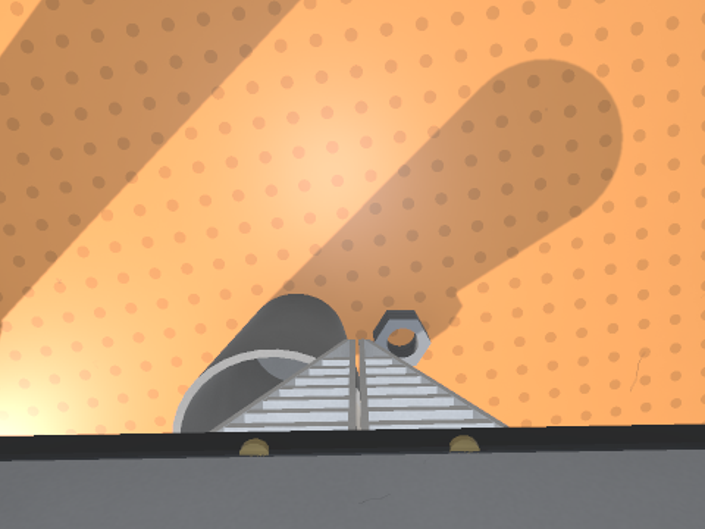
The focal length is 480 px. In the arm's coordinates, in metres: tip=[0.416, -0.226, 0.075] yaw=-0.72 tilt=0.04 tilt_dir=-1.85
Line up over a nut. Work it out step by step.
Nut: pixel (398, 321)
Where the gripper would land: (351, 249)
Offset right in the picture ≈ 0.023 m
Offset up in the picture ≈ -0.034 m
Picture right, in the arm's axes = (cos(yaw), sin(yaw)) = (cos(-0.72), sin(-0.72)) = (0.752, -0.659)
Picture up, in the arm's axes = (-sin(yaw), cos(yaw)) = (0.659, 0.752)
Move = offset right × picture right + offset up × picture up = 0.023 × (0.752, -0.659) + (-0.034) × (0.659, 0.752) = (-0.005, -0.041) m
New position = tip + move = (0.416, -0.226) + (-0.005, -0.041) = (0.411, -0.267) m
Distance to move = √((-0.005)² + (-0.041)²) = 0.041 m
Lined up before the move (within 0.02 m)? 0.041 ≥ 0.02, so no
